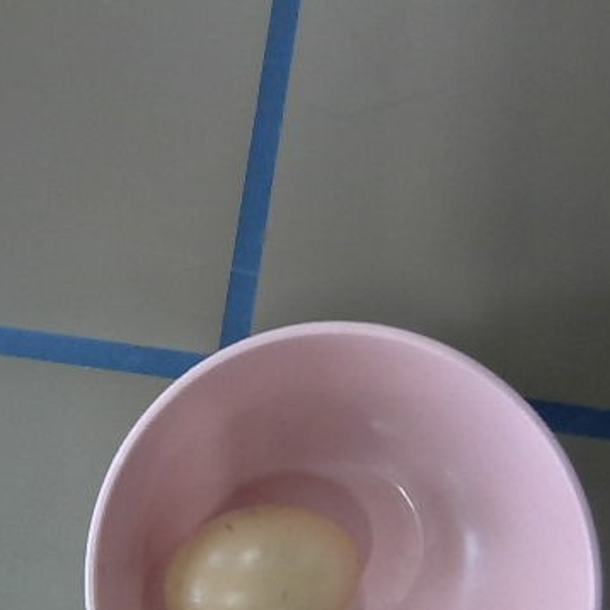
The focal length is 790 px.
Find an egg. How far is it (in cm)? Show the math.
Pixel: (263, 580)
Edge pixels: (166, 603), (358, 555)
Apparent size = √((358 − 166)² + (603 − 555)²) = 198 px
Real size ≈ 6.0 cm
Distance = focal length × real size ÷ apparent size = 790 × 6.0 ÷ 198 = 23.9 cm
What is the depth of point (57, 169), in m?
0.283
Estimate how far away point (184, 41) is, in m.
0.285
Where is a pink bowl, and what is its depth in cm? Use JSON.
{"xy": [365, 423], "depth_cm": 25.2}
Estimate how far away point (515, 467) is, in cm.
22.4
